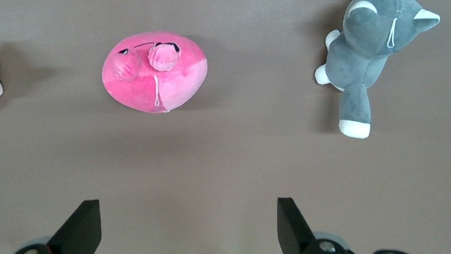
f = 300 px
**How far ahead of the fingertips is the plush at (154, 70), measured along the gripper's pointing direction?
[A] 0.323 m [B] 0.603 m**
[A] 0.323 m

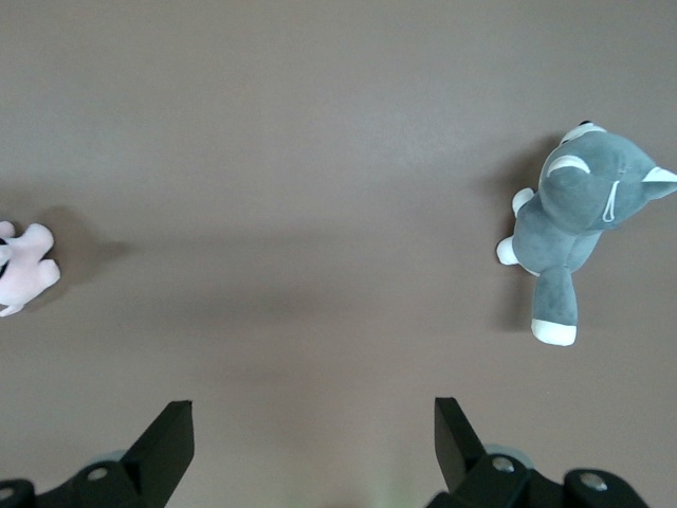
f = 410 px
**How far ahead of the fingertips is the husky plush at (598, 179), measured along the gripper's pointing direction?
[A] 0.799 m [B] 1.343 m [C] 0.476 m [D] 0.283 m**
[D] 0.283 m

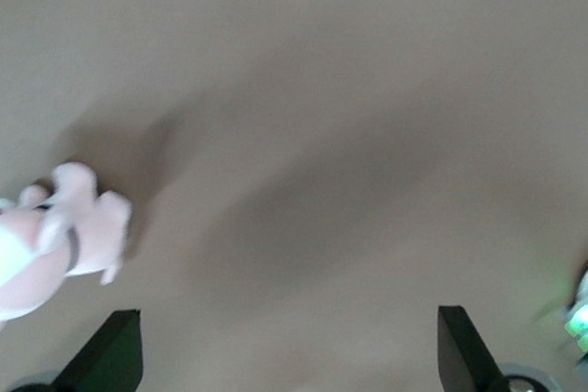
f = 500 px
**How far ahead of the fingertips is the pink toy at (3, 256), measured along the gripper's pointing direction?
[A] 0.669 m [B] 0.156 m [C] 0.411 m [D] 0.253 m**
[D] 0.253 m

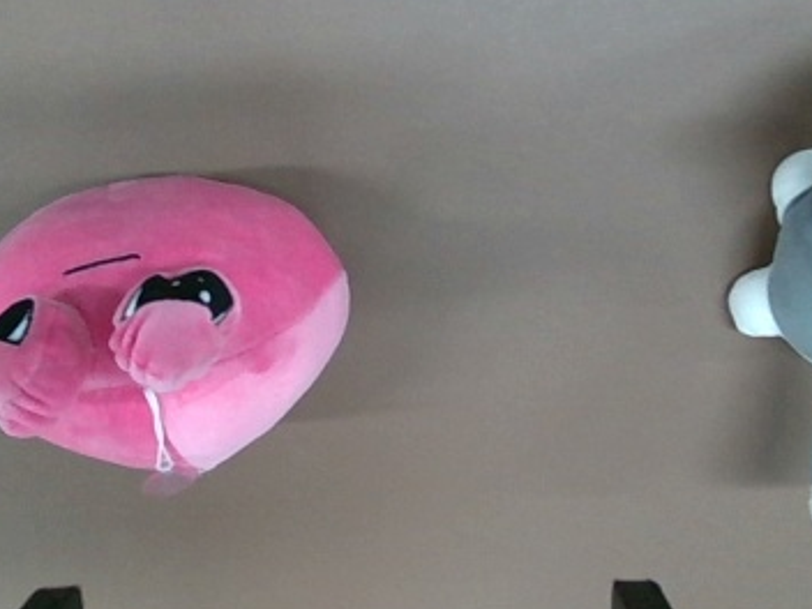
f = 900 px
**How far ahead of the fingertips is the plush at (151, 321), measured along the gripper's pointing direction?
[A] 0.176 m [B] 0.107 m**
[A] 0.176 m

